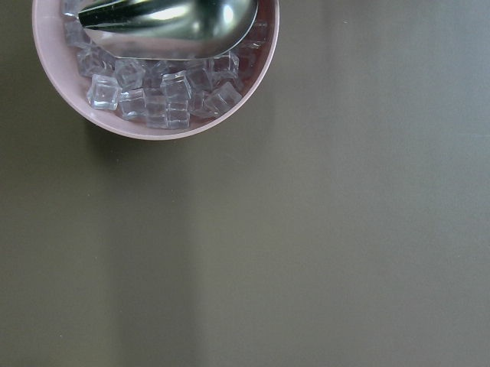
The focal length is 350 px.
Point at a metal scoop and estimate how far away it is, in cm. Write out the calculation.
Location: (171, 30)
Opposite edges: (85, 29), (249, 29)
Apparent size = 249 − 85 = 164 px
Real size ≈ 14.1 cm
Distance = focal length × real size / apparent size = 350 × 14.1 / 164 = 30.1 cm
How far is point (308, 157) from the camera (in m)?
0.389
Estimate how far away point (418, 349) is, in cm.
39.5
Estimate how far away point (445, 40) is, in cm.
38.7
